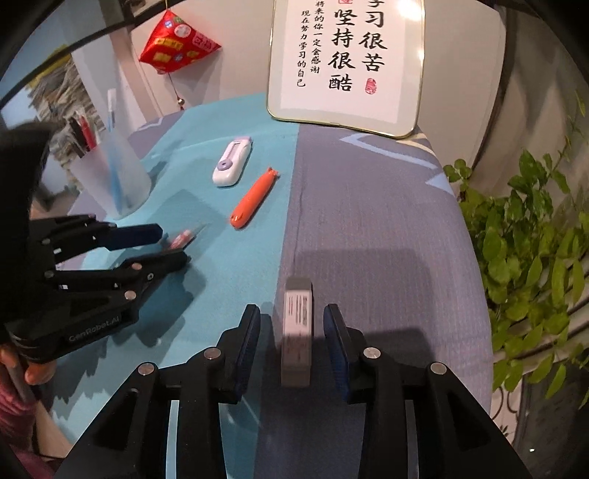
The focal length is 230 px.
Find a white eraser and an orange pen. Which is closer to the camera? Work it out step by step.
White eraser: at (297, 320), depth ≈ 12.5 cm
Orange pen: at (254, 196), depth ≈ 18.1 cm
Depths: 12.5 < 18.1
Closer: white eraser
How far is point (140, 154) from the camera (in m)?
0.304
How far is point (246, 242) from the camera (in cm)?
16.9
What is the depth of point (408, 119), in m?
0.199
